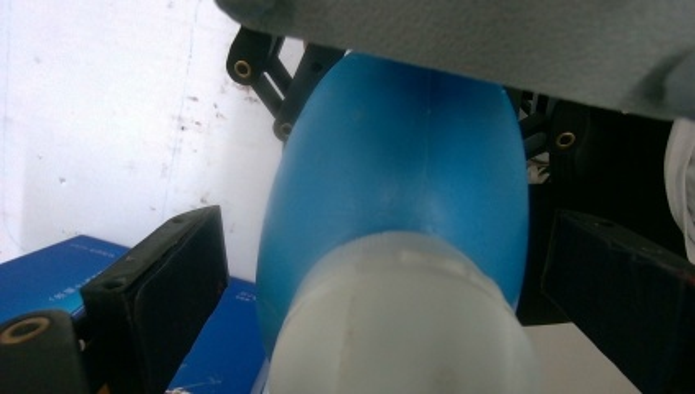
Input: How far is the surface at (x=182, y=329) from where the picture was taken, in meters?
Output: 0.078 m
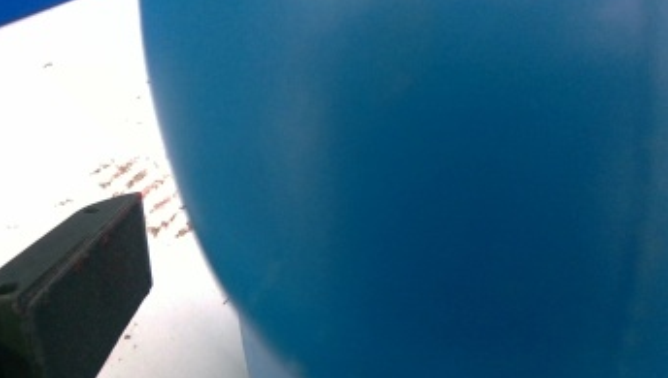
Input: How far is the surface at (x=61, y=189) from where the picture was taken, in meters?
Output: 0.209 m
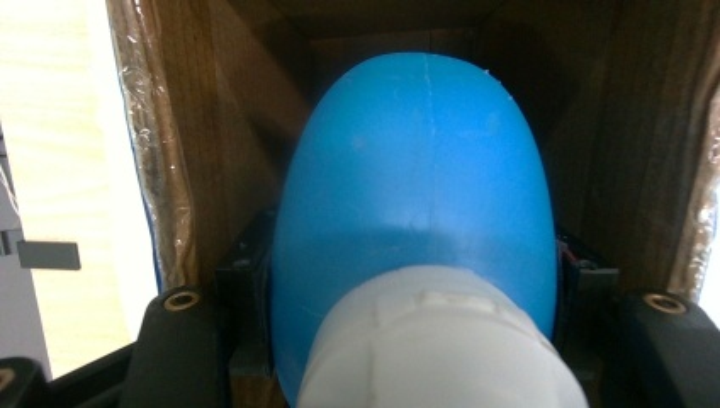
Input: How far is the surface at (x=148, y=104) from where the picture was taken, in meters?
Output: 0.063 m
